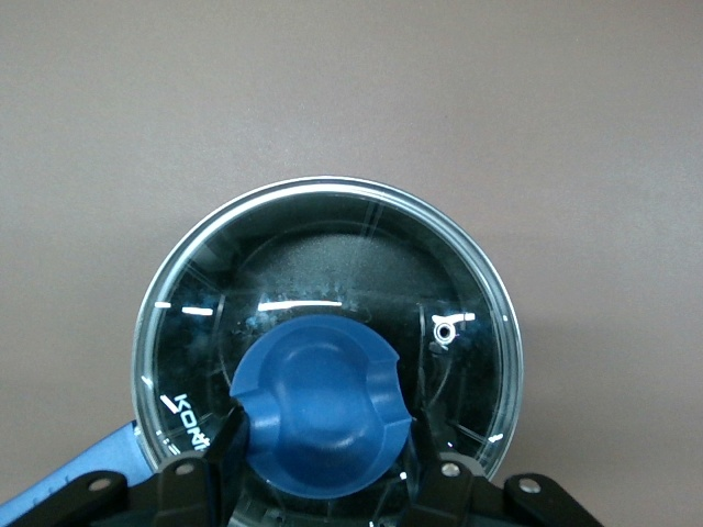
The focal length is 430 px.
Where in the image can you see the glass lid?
(330, 340)

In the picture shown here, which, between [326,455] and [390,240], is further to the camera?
[390,240]

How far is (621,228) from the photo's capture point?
27.1 centimetres

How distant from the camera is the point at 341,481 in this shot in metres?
0.143

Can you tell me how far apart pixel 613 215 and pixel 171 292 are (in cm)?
26.4

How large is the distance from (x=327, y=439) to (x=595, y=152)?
0.802 feet

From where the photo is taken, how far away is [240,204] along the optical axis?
0.595 ft

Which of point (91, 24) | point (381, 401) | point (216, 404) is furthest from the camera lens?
point (91, 24)

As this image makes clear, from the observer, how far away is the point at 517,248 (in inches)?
10.63

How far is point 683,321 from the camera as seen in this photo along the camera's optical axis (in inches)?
10.79

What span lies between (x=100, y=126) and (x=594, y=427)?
1.209 feet

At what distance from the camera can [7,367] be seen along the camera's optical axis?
10.49 inches

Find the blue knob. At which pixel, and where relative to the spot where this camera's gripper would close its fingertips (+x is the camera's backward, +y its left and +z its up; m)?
[320, 407], offset (0.022, 0.001, 0.015)

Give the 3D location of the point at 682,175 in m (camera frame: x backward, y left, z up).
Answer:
(-0.270, -0.210, 0.060)

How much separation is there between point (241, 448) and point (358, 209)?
10.7 centimetres

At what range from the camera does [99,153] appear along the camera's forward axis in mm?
262

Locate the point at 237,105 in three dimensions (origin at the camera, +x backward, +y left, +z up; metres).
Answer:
(-0.263, 0.073, 0.101)

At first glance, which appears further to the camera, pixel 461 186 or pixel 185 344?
pixel 461 186

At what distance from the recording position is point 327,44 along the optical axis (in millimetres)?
263
